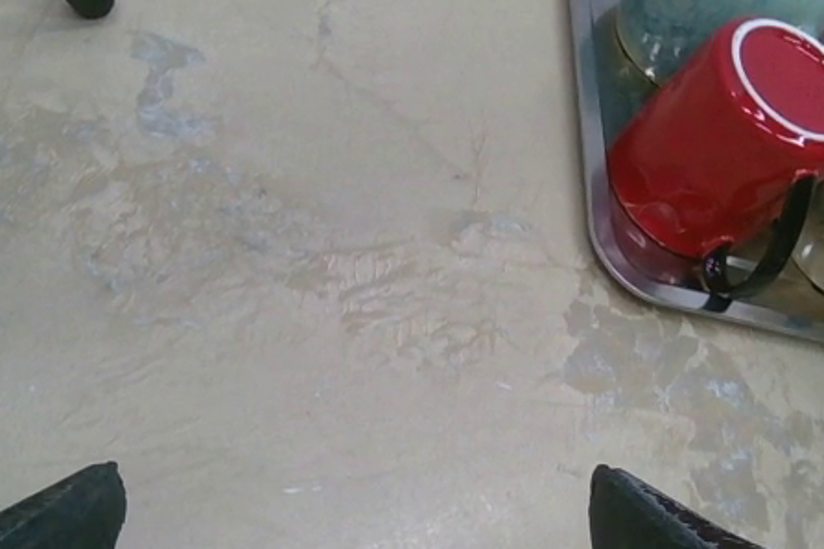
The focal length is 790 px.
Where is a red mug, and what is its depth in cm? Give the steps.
Pixel: (725, 151)
Endpoints: (669, 81), (808, 206)
Span in the image = √((808 - 669)² + (206 - 81)²) = 187 px
Real span ≈ 8.5 cm
Distance = focal length × real span / span in the image = 790 × 8.5 / 187 = 35.9 cm
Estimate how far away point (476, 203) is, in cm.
37.5
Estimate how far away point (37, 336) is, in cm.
28.1
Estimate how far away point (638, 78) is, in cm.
45.3
